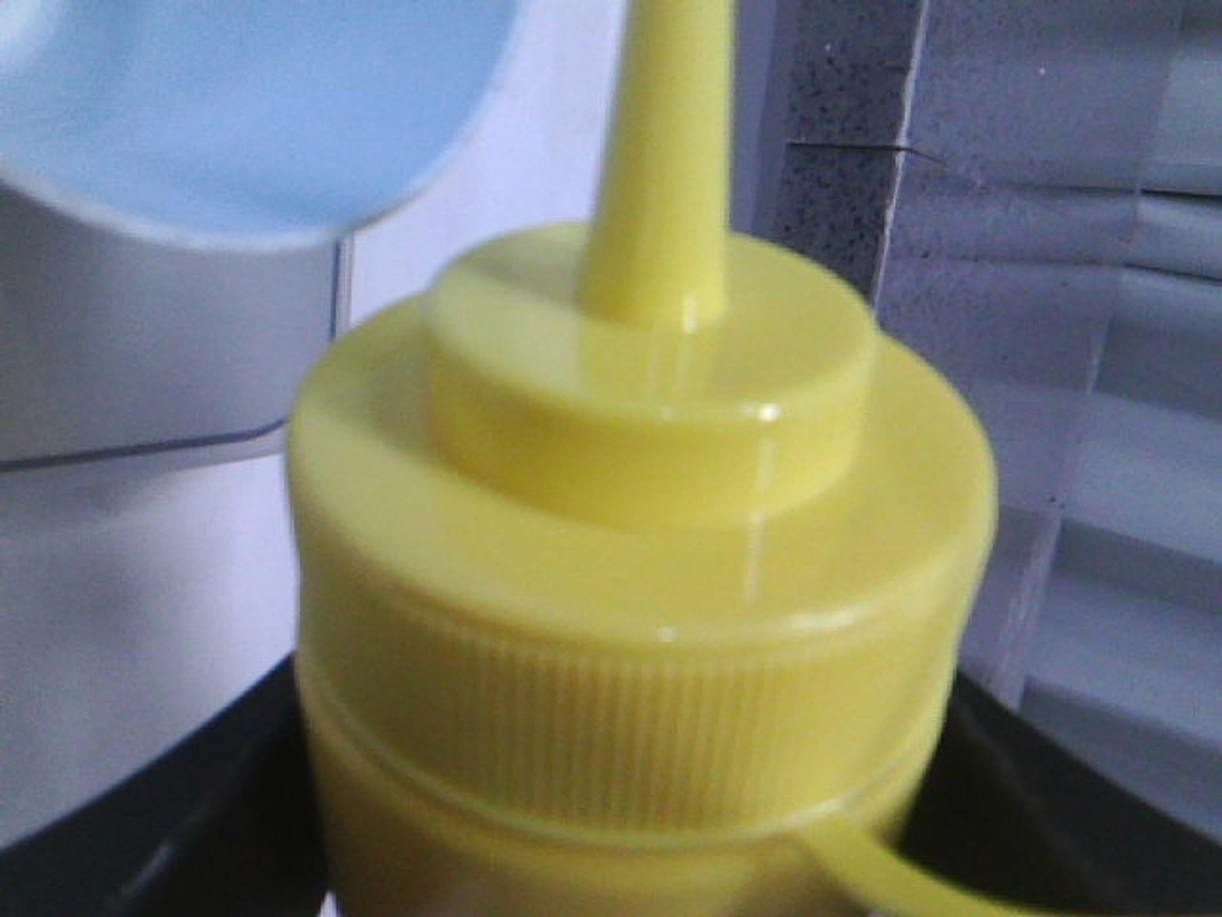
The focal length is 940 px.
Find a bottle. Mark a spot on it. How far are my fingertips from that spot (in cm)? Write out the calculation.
Where the fingertips would meet: pixel (629, 694), depth ≈ 11.7 cm
Bottle: pixel (642, 516), depth ≈ 6.9 cm
Ahead = object depth − fingertip depth = 6.9 − 11.7 = -4.8 cm
Right of the fingertips ≈ 0.0 cm
Down from the fingertips ≈ -2.6 cm
Distance = √(ahead² + right² + down²) = √((-4.8)² + 0.0² + (-2.6)²) = 5.5 cm
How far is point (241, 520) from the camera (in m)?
0.233
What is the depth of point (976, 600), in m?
0.574
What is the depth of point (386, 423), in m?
0.077
